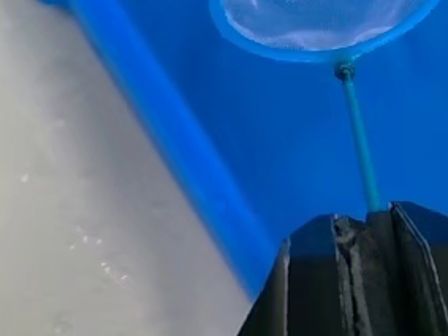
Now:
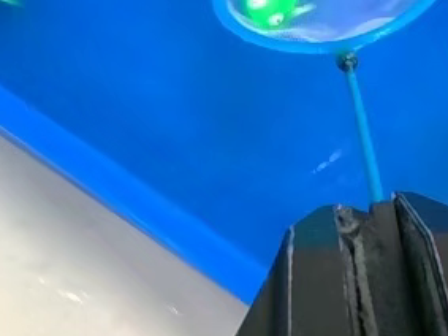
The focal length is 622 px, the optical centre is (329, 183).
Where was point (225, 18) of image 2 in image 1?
moved
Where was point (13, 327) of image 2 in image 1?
[43, 281]
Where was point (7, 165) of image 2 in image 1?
[99, 101]
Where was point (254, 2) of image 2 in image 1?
moved
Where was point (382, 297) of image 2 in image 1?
on the gripper
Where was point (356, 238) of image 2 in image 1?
on the gripper
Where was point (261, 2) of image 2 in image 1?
moved
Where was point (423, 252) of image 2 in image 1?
on the gripper
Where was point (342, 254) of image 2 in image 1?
on the gripper
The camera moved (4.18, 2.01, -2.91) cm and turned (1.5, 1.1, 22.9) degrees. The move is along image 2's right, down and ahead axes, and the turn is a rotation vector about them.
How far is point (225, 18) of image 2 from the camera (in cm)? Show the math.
In image 1: it moved, so can't triangulate
Estimated depth: about 20.4 cm
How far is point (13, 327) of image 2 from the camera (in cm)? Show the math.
In image 1: (43, 281)
Lens distortion: small
Without the rotation = (43, 281) rotated by (-1.5, -1.1, -22.9) degrees = (92, 406)
Parallax in x = 92 - 13 = 79 px
Pixels from centre = 92 - 329 = -237 px
Depth = (focal length * move right - pixels from centre * move ahead) / parallax = (622 * 4.18 - (-237) * (-2.91)) / 79 = (2599.96 - 689.67) / 79 = 1910.29 / 79 = 24.2 cm
